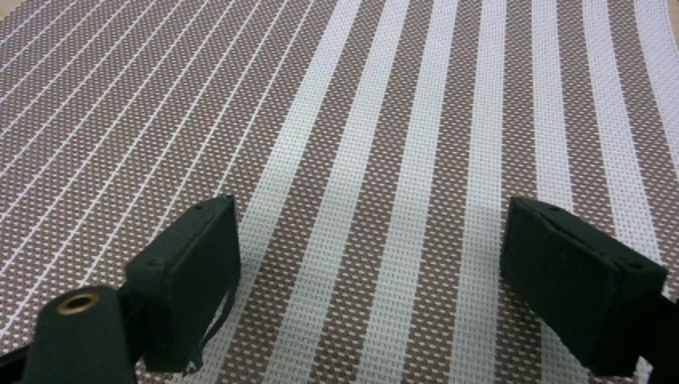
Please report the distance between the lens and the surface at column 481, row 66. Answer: Approx. 5.7 in
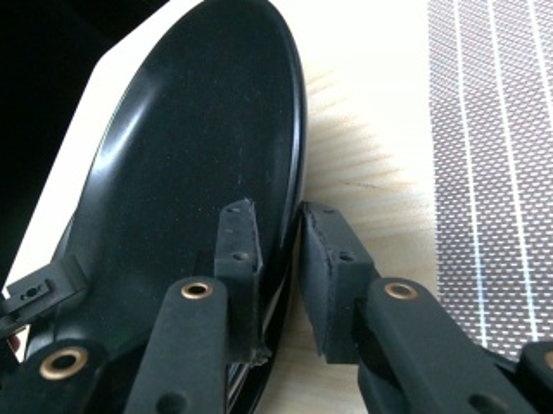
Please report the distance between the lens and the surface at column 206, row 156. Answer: Approx. 7.7 in
